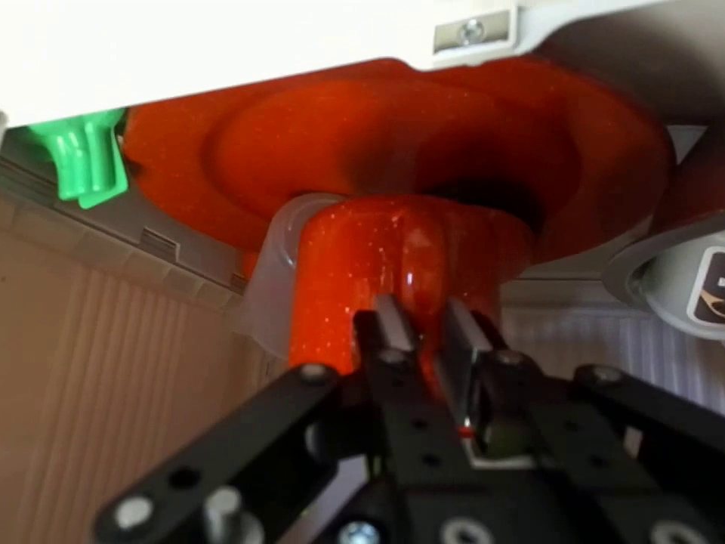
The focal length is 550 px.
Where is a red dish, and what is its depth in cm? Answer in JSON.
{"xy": [313, 139], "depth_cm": 27.2}
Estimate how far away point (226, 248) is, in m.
0.415
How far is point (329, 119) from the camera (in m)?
0.252
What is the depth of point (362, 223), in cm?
18.3
